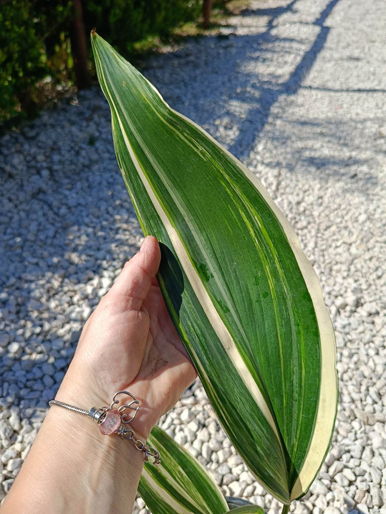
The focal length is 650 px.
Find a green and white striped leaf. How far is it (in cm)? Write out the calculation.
Pixel: (228, 281)
Edges: (99, 36), (315, 475)
Span in the image = √((315 − 99)² + (475 − 36)²) = 489 px
Physical span ≈ 29.0 cm
Distance from the camera = focal length × physical span / span in the image = 650 × 29.0 / 489 = 38.5 cm
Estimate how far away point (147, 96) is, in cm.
40.3
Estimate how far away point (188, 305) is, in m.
0.393
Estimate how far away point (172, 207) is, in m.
0.402
